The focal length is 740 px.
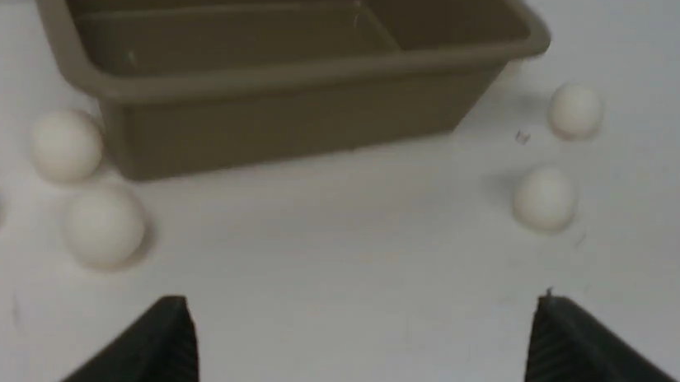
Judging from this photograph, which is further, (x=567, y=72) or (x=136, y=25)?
(x=567, y=72)

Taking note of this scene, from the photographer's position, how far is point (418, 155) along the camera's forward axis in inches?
21.31

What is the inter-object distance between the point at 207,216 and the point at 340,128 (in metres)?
0.096

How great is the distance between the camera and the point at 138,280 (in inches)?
15.86

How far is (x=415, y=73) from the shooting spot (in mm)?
418

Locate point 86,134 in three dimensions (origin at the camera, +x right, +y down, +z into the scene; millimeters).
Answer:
(-140, -31, 413)

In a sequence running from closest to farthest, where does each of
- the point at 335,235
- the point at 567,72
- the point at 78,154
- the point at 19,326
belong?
the point at 19,326 < the point at 78,154 < the point at 335,235 < the point at 567,72

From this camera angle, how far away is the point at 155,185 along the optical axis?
0.453 metres

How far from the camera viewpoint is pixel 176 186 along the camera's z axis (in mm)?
459

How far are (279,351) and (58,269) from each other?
0.124 metres

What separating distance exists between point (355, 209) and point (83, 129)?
0.173 metres

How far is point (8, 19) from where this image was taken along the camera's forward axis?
53.7cm

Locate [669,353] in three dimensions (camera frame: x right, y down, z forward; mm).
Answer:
(203, 100, 463)

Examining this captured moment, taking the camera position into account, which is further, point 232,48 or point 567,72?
point 567,72

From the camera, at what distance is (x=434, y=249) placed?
477 millimetres

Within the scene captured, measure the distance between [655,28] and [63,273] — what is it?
2.208ft

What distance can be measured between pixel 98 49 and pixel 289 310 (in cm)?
25.1

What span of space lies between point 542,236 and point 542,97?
0.177 meters

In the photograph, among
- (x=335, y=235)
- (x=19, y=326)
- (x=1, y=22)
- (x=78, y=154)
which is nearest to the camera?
(x=19, y=326)

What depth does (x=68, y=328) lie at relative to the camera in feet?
1.223

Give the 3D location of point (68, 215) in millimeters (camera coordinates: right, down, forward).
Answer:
(-140, 12, 386)

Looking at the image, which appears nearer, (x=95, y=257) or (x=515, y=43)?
(x=95, y=257)

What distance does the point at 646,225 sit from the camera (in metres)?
0.548
